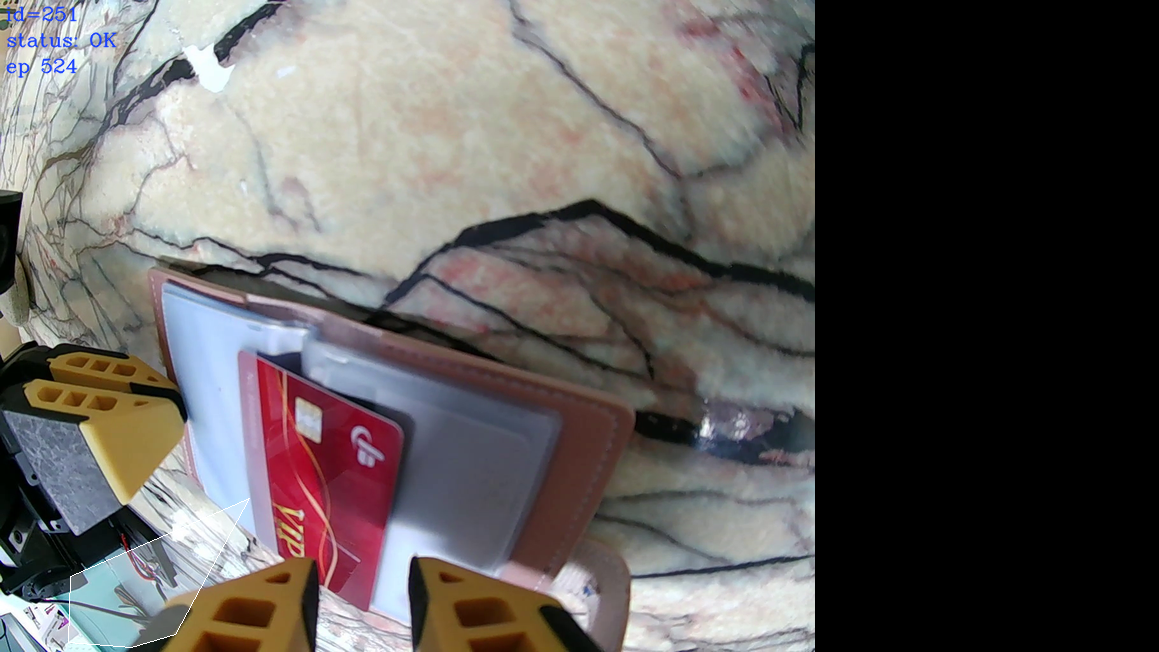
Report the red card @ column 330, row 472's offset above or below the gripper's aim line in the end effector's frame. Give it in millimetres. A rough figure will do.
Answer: up: 1
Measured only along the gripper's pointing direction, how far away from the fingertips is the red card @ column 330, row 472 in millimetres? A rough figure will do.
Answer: 22
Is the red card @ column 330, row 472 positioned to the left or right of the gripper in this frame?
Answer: left
